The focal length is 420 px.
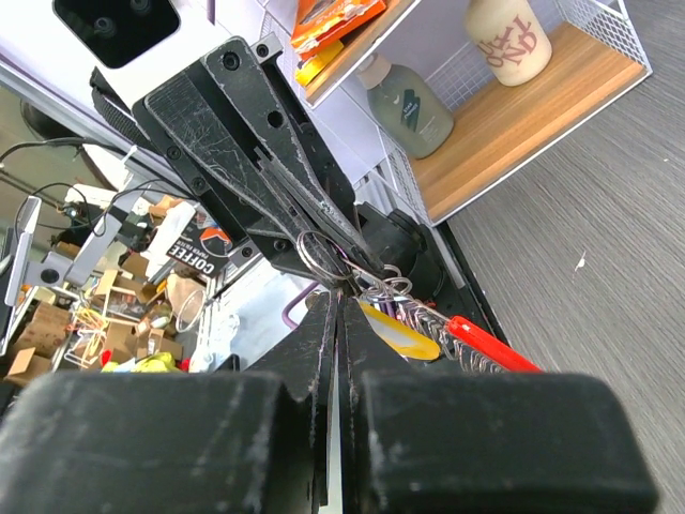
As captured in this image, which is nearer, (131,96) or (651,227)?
(131,96)

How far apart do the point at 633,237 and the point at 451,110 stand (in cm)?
36.4

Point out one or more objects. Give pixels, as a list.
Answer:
- wire links (423, 317)

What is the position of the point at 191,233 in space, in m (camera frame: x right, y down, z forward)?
(-0.348, -0.051, 0.951)

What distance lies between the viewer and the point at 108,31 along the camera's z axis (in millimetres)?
179

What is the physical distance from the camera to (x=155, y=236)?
1.313 m

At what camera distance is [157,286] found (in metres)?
3.541

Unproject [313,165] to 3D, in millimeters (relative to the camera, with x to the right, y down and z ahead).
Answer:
(-15, -45, 209)

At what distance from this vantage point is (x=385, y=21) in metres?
0.405

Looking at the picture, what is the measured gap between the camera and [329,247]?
0.522 feet

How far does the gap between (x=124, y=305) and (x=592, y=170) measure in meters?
3.658

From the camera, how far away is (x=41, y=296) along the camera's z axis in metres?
3.485

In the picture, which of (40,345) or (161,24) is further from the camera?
(40,345)

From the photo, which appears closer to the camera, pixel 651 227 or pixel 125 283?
pixel 651 227

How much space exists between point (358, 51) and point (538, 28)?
10.86 inches

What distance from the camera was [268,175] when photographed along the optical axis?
17.5 cm

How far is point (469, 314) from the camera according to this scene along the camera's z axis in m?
0.460

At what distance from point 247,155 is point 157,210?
32.92 inches
